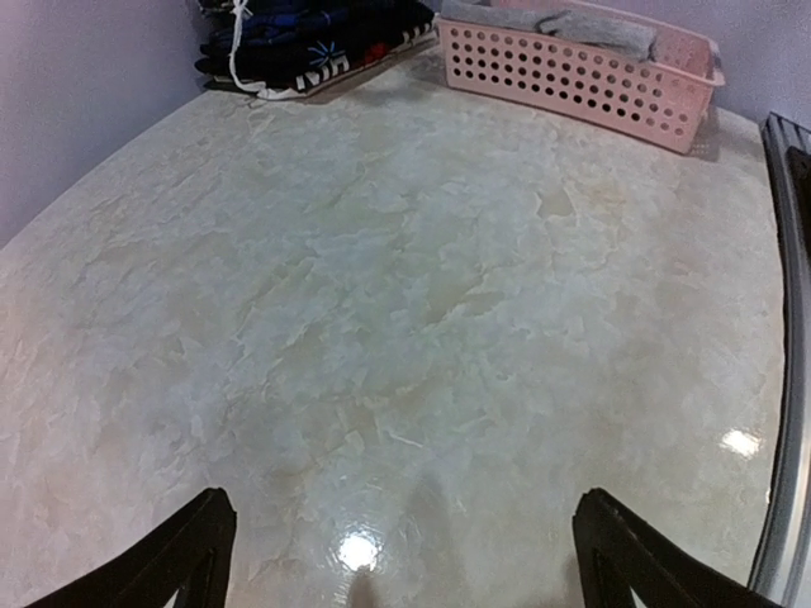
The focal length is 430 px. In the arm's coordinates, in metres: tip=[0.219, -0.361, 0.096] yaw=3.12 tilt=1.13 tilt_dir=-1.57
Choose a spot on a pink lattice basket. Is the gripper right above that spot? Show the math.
Pink lattice basket: pixel (654, 101)
Going straight down, the gripper lands at: (417, 558)
Error right in the picture ≈ 0.225 m
Error up in the picture ≈ 0.322 m
Picture right, in the arm's axes = (cos(yaw), sin(yaw)) = (cos(3.12), sin(3.12)) = (-1.000, 0.022)
Picture up, in the arm's axes = (-sin(yaw), cos(yaw)) = (-0.022, -1.000)
Move = error right × picture right + error up × picture up = 0.225 × (-1.000, 0.022) + 0.322 × (-0.022, -1.000) = (-0.232, -0.317) m
Goal = tip + move = (0.219, -0.361) + (-0.232, -0.317) = (-0.013, -0.678) m
Length of the move = √((-0.232)² + (-0.317)²) = 0.393 m
Lined up (within 0.02 m)? 0.393 ≥ 0.02, so no
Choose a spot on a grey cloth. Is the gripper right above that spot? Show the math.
Grey cloth: pixel (629, 38)
Going straight down, the gripper lands at: (417, 558)
Error right in the picture ≈ 0.188 m
Error up in the picture ≈ 0.325 m
Picture right, in the arm's axes = (cos(yaw), sin(yaw)) = (cos(3.12), sin(3.12)) = (-1.000, 0.022)
Picture up, in the arm's axes = (-sin(yaw), cos(yaw)) = (-0.022, -1.000)
Move = error right × picture right + error up × picture up = 0.188 × (-1.000, 0.022) + 0.325 × (-0.022, -1.000) = (-0.195, -0.321) m
Goal = tip + move = (0.219, -0.361) + (-0.195, -0.321) = (0.024, -0.682) m
Length of the move = √((-0.195)² + (-0.321)²) = 0.376 m
Lined up (within 0.02 m)? 0.376 ≥ 0.02, so no
